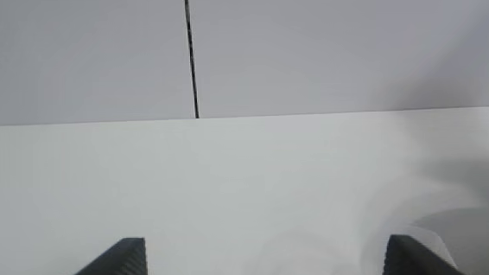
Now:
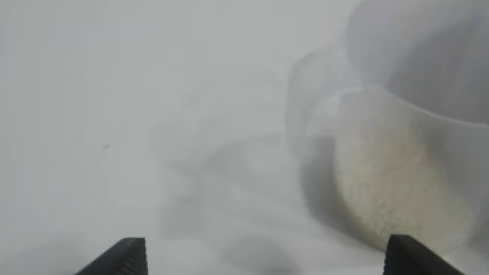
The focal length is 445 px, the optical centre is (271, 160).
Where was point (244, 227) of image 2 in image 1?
out of view
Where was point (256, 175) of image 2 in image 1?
out of view
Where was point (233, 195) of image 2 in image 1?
out of view
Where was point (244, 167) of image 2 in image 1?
out of view
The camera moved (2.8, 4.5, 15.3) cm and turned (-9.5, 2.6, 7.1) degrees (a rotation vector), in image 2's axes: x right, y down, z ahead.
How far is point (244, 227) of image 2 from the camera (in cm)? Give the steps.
Match in image 1: out of view, so can't triangulate
Depth ≈ 19.9 cm
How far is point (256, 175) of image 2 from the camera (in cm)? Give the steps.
Match in image 1: out of view, so can't triangulate
Depth ≈ 21.6 cm
